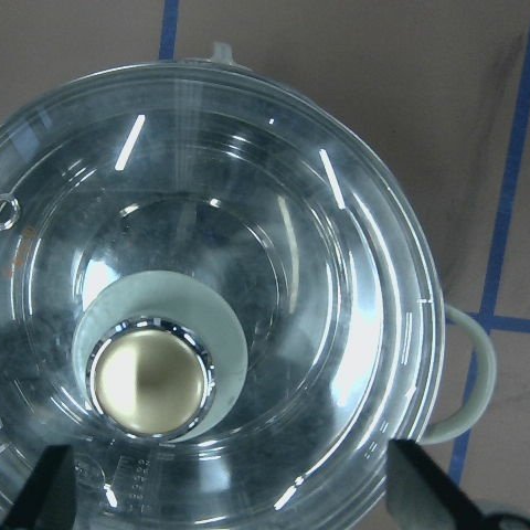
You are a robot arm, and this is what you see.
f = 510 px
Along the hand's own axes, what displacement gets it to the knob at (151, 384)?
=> left: 2.4 cm; up: 1.8 cm; forward: 1.1 cm
